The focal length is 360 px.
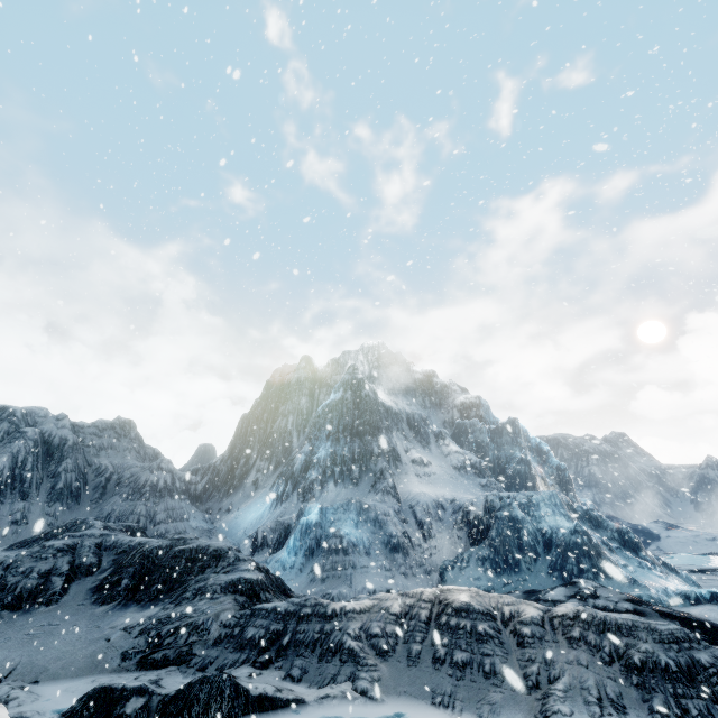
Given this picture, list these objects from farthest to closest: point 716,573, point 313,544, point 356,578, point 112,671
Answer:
point 716,573, point 313,544, point 356,578, point 112,671

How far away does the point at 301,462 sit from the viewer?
1302 inches

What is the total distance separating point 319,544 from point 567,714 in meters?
15.8

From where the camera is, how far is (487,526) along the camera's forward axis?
21.6 m

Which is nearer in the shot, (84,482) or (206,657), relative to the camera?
(206,657)

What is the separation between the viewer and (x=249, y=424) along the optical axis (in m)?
45.6

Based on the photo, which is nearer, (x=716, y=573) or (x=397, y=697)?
(x=397, y=697)

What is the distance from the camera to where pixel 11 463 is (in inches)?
928

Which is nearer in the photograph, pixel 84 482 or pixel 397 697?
pixel 397 697

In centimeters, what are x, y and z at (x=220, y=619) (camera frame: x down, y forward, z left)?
(713, 981, 379)

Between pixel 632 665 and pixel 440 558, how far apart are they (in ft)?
50.7

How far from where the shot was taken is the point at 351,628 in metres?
9.20

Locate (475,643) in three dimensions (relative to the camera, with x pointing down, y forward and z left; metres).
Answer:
(6.54, 8.26, -2.67)

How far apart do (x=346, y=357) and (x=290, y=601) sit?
44.2 metres

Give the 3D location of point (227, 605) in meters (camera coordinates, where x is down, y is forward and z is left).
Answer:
(7.13, 10.39, 3.82)

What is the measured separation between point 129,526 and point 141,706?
1725 cm

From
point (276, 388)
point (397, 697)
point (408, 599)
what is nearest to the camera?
point (397, 697)

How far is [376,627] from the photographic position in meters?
9.26

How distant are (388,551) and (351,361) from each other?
35.1 metres

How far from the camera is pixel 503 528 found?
20.7m

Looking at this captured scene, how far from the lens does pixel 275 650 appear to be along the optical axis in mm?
8828

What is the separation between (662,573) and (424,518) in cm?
1244

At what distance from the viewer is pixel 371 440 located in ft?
112
